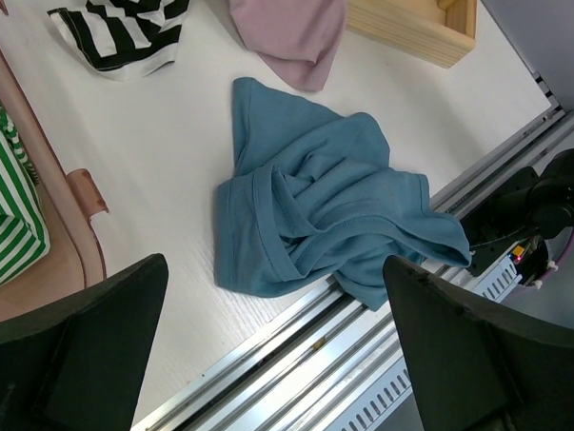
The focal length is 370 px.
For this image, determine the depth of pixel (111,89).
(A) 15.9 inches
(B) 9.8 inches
A
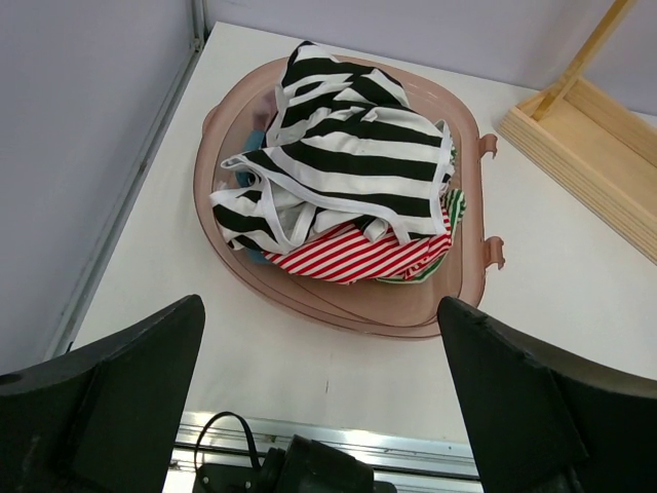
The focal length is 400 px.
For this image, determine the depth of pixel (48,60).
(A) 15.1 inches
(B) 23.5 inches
A
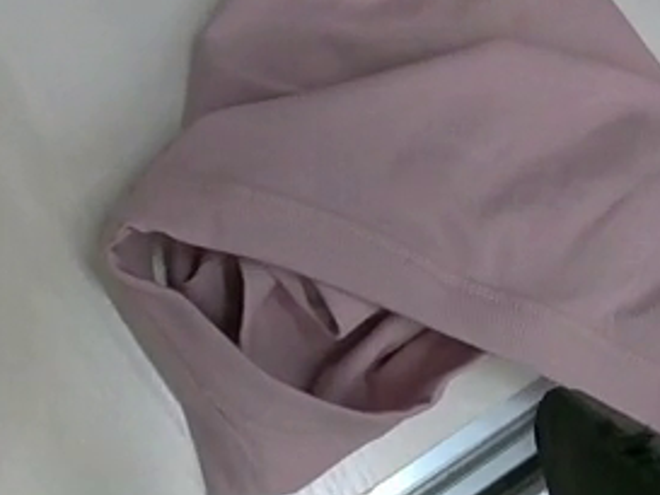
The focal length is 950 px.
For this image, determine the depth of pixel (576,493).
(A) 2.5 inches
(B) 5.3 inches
B
